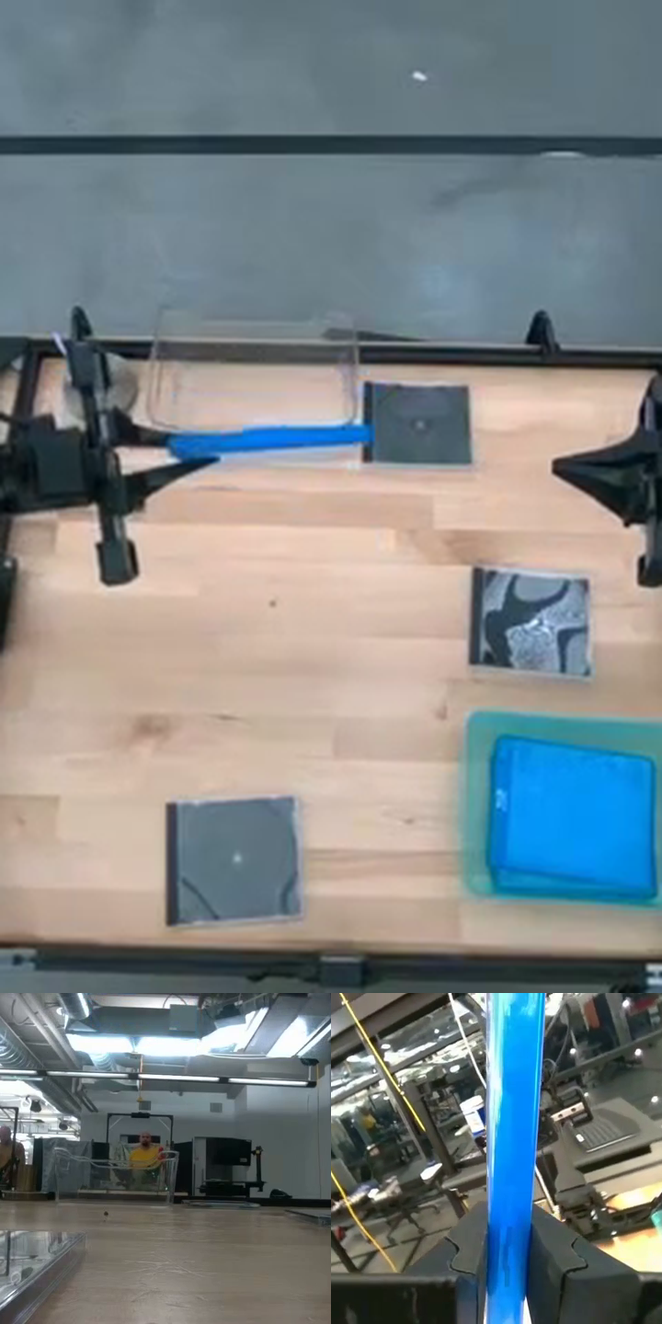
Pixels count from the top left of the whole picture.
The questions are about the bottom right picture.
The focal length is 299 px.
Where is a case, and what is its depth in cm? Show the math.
Position in the image: (509, 1141)
Edge pixels: (487, 1158), (535, 1158)
Size in pixels = 535 − 487 = 48 px
Real size ≈ 1.3 cm
Depth = focal length × real size ÷ size in pixels = 299 × 1.3 ÷ 48 = 8.1 cm
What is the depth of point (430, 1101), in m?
1.148
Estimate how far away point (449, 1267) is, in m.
0.061
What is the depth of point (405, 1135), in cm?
373.2
